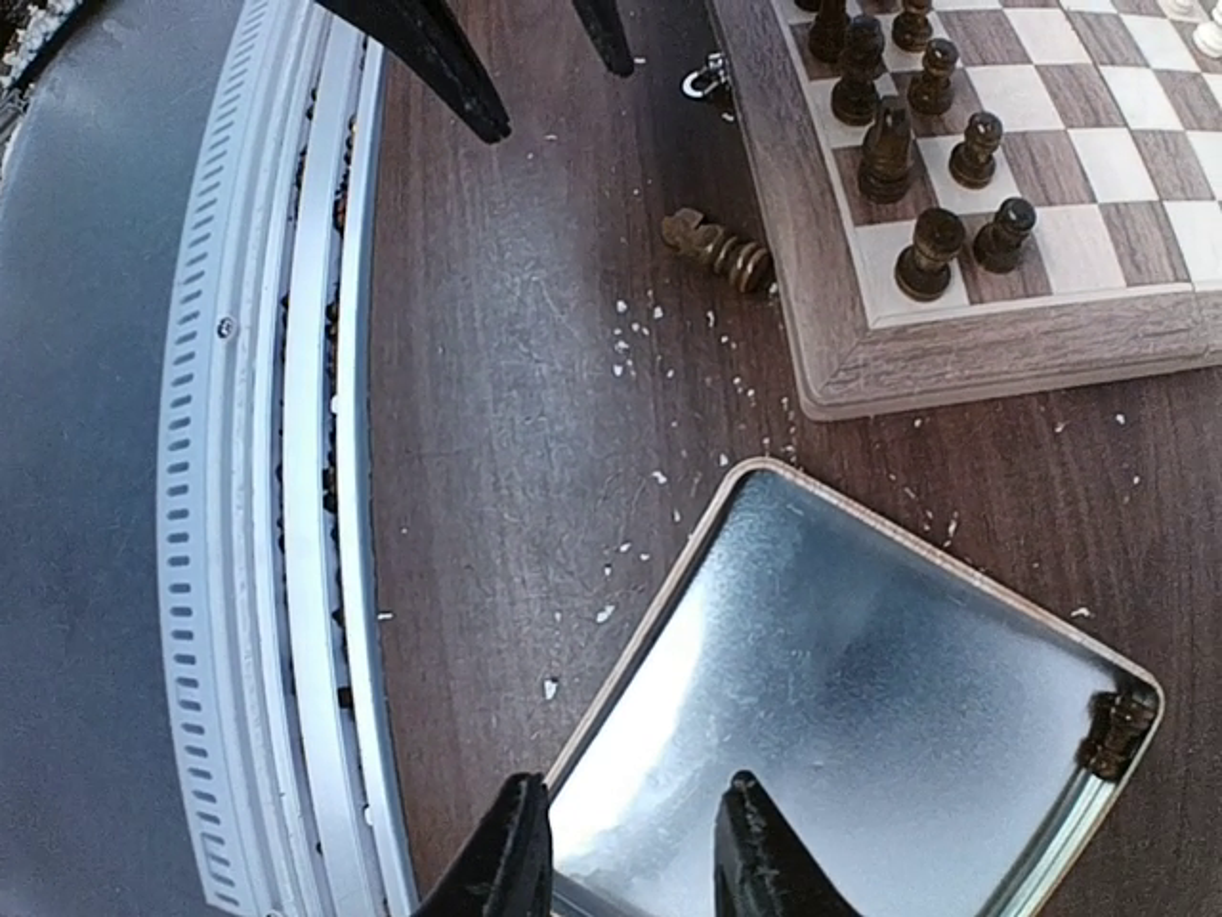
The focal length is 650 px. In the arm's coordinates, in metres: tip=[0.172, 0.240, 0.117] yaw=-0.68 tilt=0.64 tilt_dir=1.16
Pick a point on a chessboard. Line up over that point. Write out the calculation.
Chessboard: pixel (1100, 86)
Spot straight below the gripper: (697, 692)
Offset right in the picture ≈ 0.167 m
Offset up in the picture ≈ 0.198 m
Picture right, in the arm's axes = (cos(yaw), sin(yaw)) = (cos(-0.68), sin(-0.68)) = (0.778, -0.629)
Picture up, in the arm's axes = (-sin(yaw), cos(yaw)) = (0.629, 0.778)
Move = offset right × picture right + offset up × picture up = 0.167 × (0.778, -0.629) + 0.198 × (0.629, 0.778) = (0.254, 0.049) m
Target = tip + move = (0.172, 0.240) + (0.254, 0.049) = (0.426, 0.289) m
Distance to move = √(0.254² + 0.049²) = 0.259 m
Lined up before moving (within 0.02 m)? 0.259 ≥ 0.02, so no
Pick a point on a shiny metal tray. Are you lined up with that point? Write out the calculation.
Shiny metal tray: pixel (940, 734)
Spot straight below the gripper: (697, 692)
Offset right in the picture ≈ 0.078 m
Offset up in the picture ≈ -0.018 m
Picture right, in the arm's axes = (cos(yaw), sin(yaw)) = (cos(-0.68), sin(-0.68)) = (0.778, -0.629)
Picture up, in the arm's axes = (-sin(yaw), cos(yaw)) = (0.629, 0.778)
Move = offset right × picture right + offset up × picture up = 0.078 × (0.778, -0.629) + (-0.018) × (0.629, 0.778) = (0.049, -0.063) m
Target = tip + move = (0.172, 0.240) + (0.049, -0.063) = (0.221, 0.177) m
Distance to move = √(0.049² + (-0.063)²) = 0.080 m
Lined up (within 0.02 m)? 0.080 ≥ 0.02, so no
